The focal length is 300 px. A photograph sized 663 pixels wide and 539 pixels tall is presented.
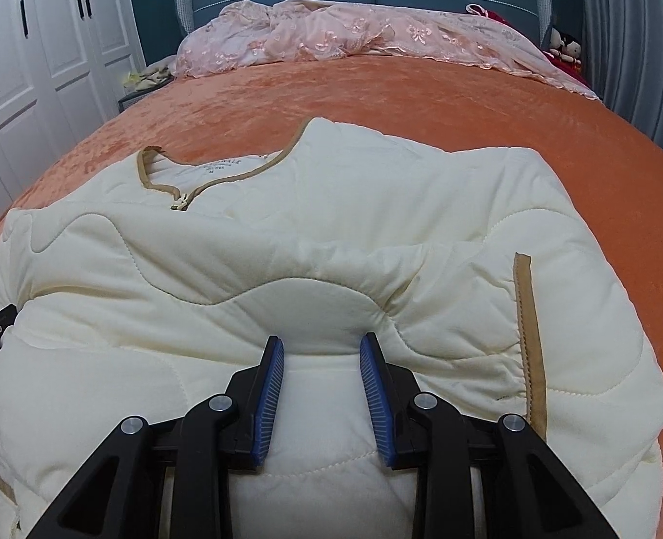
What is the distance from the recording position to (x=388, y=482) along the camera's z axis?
0.07m

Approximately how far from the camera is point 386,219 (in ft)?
0.47

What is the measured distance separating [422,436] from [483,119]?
41.9 cm

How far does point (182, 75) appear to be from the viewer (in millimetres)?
908

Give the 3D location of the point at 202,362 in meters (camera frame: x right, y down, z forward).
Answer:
(-0.050, 0.036, 0.106)

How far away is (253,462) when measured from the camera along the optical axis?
2.35 inches

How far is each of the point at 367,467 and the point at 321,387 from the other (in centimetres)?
3.6

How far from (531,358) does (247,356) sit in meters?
0.10

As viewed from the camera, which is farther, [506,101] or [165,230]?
[506,101]

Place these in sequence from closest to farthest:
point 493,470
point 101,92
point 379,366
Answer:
point 493,470 < point 379,366 < point 101,92

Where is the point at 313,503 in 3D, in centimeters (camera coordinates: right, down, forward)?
(-0.4, 6.0, 6.1)

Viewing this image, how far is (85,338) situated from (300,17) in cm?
119.9

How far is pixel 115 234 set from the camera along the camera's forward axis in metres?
0.12

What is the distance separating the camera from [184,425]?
0.06 m

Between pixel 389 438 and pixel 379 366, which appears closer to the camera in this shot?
pixel 389 438

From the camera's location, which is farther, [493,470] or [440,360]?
[440,360]

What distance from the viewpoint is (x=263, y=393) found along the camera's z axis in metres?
0.08

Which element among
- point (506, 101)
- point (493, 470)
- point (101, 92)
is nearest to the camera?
point (493, 470)

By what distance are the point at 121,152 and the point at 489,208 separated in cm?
50.9

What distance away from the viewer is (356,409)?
0.300 ft

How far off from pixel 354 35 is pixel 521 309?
1.04m

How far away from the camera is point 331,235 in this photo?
0.14 metres

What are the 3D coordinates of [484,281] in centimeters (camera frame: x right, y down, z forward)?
(5.8, 0.5, 10.4)
